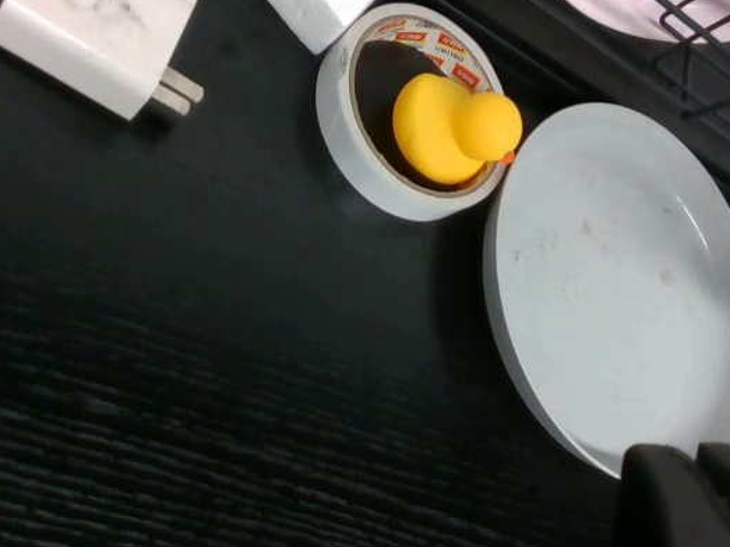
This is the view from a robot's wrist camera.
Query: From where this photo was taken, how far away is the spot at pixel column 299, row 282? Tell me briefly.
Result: Close to 33.6 centimetres.
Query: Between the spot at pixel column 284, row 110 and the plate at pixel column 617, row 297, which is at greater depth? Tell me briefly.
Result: Farther: the plate at pixel column 617, row 297
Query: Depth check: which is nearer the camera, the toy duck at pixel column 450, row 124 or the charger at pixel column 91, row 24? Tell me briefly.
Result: Going with the charger.
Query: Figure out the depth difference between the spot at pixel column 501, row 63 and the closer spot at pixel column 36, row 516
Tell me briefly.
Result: 17.2 centimetres farther.
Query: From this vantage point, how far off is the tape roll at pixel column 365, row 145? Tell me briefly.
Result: It's roughly 34.5 centimetres from the lens.
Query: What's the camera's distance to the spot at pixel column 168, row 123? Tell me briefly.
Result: It's about 32.0 centimetres away.
